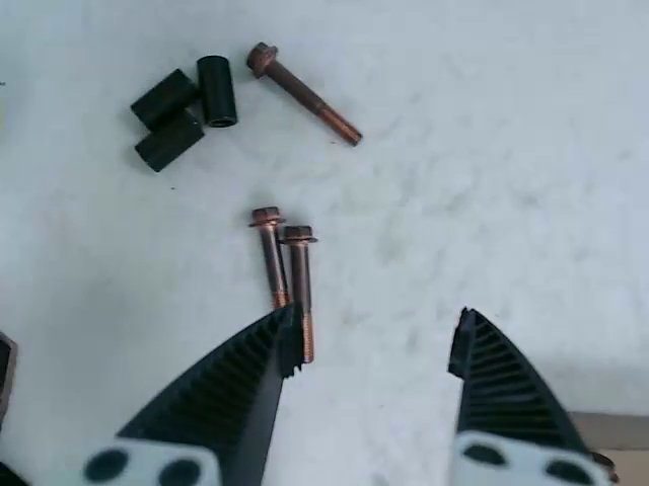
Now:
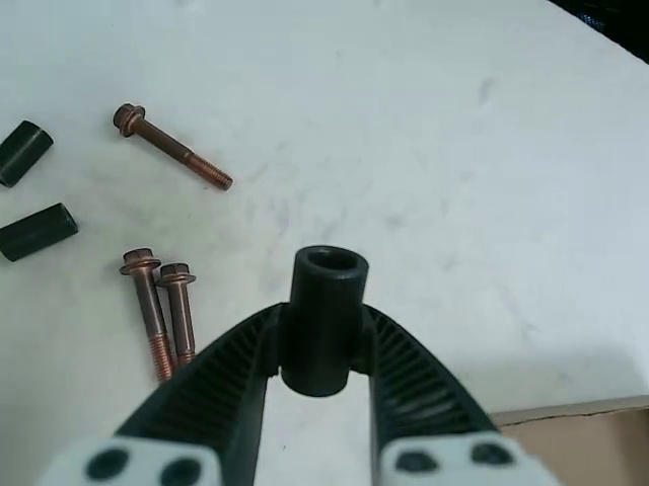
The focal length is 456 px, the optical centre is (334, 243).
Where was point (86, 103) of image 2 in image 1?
[220, 32]
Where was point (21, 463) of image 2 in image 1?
[158, 382]
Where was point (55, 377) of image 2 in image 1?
[188, 312]
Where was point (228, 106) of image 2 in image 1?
[367, 45]
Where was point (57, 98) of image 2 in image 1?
[191, 24]
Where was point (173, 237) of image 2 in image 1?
[298, 192]
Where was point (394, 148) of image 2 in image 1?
[547, 111]
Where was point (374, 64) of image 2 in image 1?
out of view
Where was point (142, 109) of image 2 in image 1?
[275, 49]
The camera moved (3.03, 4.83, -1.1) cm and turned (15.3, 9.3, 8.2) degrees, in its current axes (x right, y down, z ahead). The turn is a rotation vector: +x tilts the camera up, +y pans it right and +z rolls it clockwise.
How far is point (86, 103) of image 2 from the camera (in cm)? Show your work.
Same point in image 1: (220, 32)
Lens distortion: small
Without the rotation = (220, 32) rotated by (-15.3, -9.3, -8.2) degrees = (129, 181)
Parallax in y = 181 - 103 = 78 px
Pixels from centre = 181 - 243 = -62 px
Depth = (focal length * move down - pixels from centre * move ahead) / parallax = (456 * 4.83 - (-62) * (-1.1)) / 78 = (2202.48 - 68.2) / 78 = 2134.28 / 78 = 27.4 cm
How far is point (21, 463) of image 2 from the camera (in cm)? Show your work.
Same point in image 1: (158, 382)
Lens distortion: small
Without the rotation = (158, 382) rotated by (-15.3, -9.3, -8.2) degrees = (69, 588)
Parallax in y = 588 - 463 = 125 px
Pixels from centre = 588 - 243 = 345 px
Depth = (focal length * move down - pixels from centre * move ahead) / parallax = (456 * 4.83 - 345 * (-1.1)) / 125 = (2202.48 - (-379.5)) / 125 = 2581.98 / 125 = 20.7 cm
